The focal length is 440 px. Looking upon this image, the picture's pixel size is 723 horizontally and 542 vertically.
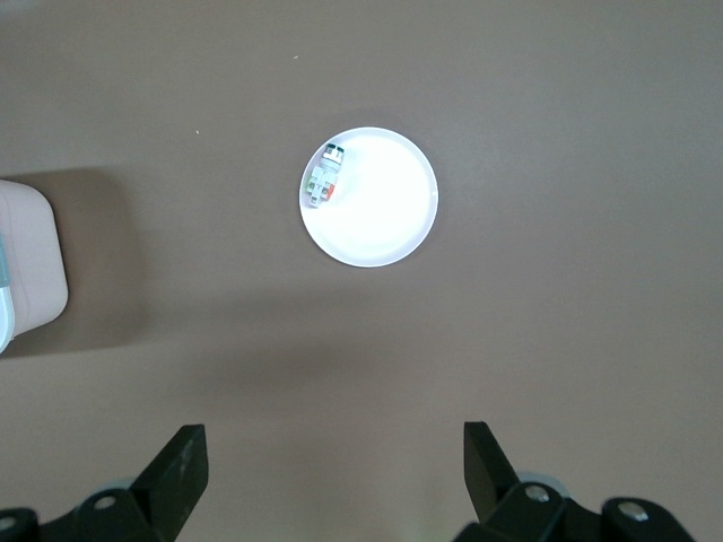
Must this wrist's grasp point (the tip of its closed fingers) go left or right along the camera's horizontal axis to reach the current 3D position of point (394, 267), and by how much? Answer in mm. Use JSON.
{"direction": "right", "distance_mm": 53}

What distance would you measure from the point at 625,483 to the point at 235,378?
591mm

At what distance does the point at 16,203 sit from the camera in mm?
530

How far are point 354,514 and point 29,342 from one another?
54.3 centimetres

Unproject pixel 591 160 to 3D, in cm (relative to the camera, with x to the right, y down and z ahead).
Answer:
(30.5, -15.0, 58.2)

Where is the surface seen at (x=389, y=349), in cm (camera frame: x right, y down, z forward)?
(3.5, 10.9, 62.1)

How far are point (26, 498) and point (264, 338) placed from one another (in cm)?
45.4

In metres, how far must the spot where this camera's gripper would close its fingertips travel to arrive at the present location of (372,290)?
0.450

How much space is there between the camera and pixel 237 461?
648 mm

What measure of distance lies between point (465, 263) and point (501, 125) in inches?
7.46

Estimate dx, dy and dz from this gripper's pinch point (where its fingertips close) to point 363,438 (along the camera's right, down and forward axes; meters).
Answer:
(0.009, 0.183, 0.475)

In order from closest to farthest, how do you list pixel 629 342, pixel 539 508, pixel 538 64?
1. pixel 539 508
2. pixel 538 64
3. pixel 629 342

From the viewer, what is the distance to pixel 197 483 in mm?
141

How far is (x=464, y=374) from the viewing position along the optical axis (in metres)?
0.623

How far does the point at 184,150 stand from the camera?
0.596 m

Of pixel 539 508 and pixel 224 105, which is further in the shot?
pixel 224 105

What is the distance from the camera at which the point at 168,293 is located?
62.1cm

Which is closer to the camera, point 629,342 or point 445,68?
point 445,68

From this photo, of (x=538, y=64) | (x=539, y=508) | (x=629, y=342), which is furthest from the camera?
(x=629, y=342)

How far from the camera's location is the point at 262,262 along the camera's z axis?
24.08 inches

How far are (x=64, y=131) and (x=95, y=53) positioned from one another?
11.4 cm

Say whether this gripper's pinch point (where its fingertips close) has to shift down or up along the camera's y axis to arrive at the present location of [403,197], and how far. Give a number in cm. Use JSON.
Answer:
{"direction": "up", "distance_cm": 16.2}

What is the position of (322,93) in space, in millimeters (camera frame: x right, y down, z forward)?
(-56, -240, 582)

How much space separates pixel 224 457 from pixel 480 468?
61.7cm

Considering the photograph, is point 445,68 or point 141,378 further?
point 141,378

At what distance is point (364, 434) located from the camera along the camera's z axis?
638 millimetres

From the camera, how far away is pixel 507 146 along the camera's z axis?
0.583 metres
